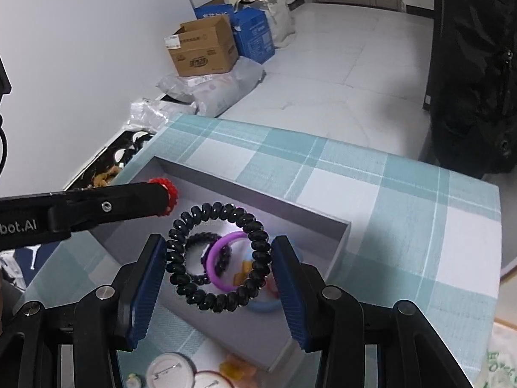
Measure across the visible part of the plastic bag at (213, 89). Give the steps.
Real size ≈ 40.3 cm
Edges: (176, 99), (261, 78)
Size in pixels = √((261 − 176)² + (99 − 78)²) = 88 px
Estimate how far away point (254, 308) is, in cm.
17.4
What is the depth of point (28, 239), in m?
0.065
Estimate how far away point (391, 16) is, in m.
1.436
